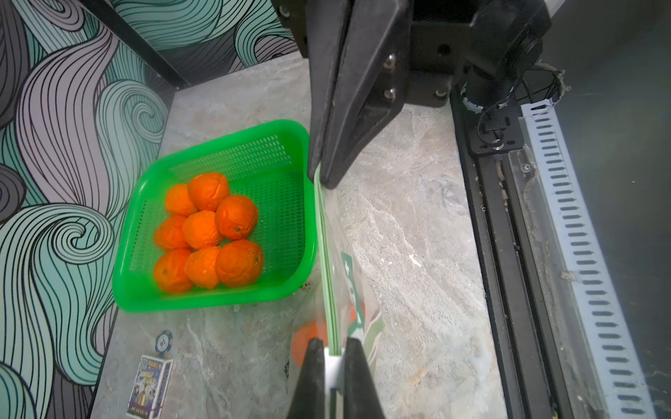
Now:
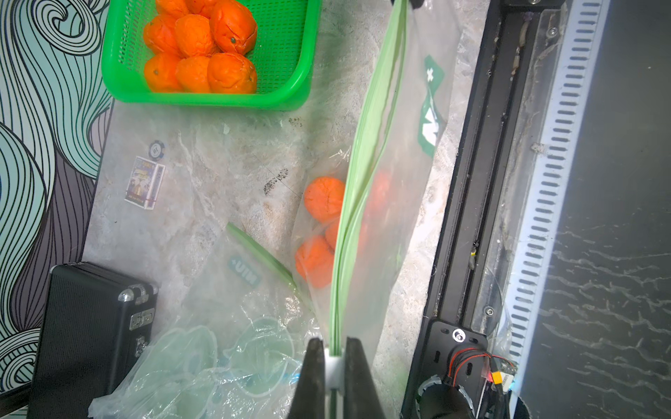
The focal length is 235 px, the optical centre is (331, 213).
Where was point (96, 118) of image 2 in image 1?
[102, 315]
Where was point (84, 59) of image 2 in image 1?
[96, 263]
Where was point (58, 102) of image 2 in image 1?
[65, 314]
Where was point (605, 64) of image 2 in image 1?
[590, 185]
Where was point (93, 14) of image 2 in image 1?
[109, 221]
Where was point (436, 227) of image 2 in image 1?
[497, 389]
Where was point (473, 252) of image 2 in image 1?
[555, 417]
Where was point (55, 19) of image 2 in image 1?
[73, 239]
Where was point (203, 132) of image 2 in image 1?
[212, 313]
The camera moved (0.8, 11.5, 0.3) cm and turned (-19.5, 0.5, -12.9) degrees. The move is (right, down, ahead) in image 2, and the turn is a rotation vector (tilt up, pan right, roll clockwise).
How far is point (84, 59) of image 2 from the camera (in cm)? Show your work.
In image 1: (96, 263)
Lens distortion: small, but non-square pixels can throw off triangulation
Depth ≈ 49.1 cm
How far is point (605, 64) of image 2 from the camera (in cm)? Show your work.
In image 1: (590, 185)
Lens distortion: small, but non-square pixels can throw off triangulation
Depth ≈ 29.5 cm
